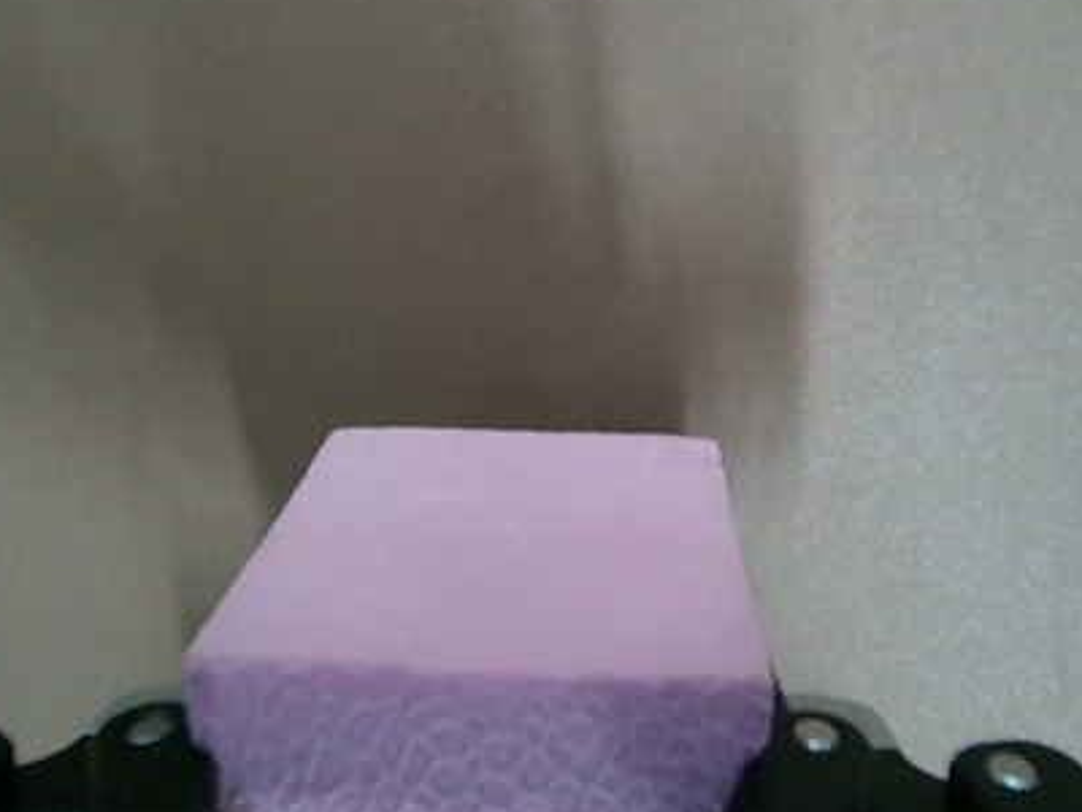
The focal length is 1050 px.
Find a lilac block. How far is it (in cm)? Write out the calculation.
Location: (477, 683)
Endpoints: (187, 669), (766, 669)
Apparent size = 766 - 187 = 579 px
Actual size ≈ 5.8 cm
Distance = focal length * actual size / apparent size = 1050 * 5.8 / 579 = 10.5 cm
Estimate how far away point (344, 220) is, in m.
0.173
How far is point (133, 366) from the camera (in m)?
0.183
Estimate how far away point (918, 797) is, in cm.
11.1
